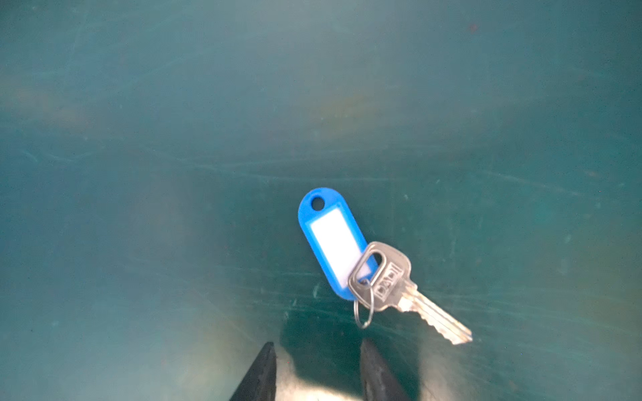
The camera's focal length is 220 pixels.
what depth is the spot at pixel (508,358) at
8.9 centimeters

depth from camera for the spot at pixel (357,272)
9.3 centimeters

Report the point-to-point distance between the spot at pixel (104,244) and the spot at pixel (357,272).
13.4 centimeters

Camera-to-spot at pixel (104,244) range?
12.1 centimeters

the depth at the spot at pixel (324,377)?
10.0 centimeters

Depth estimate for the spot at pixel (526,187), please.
8.9 centimeters

